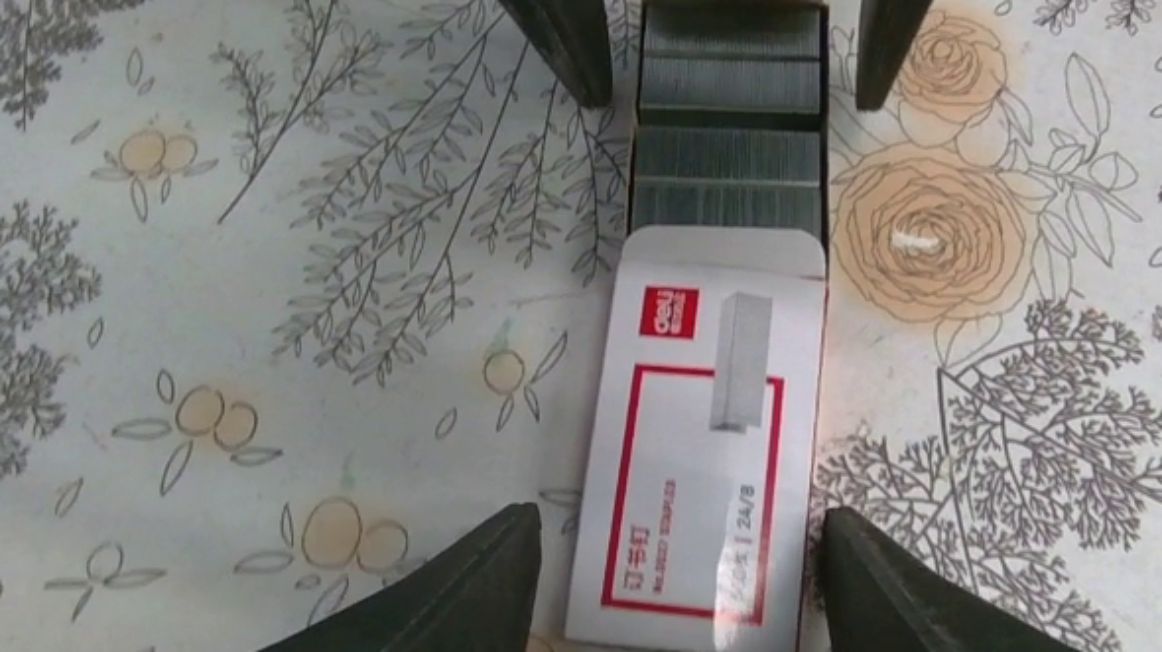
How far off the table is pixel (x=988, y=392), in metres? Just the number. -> 0.000
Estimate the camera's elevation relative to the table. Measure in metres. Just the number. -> 0.153
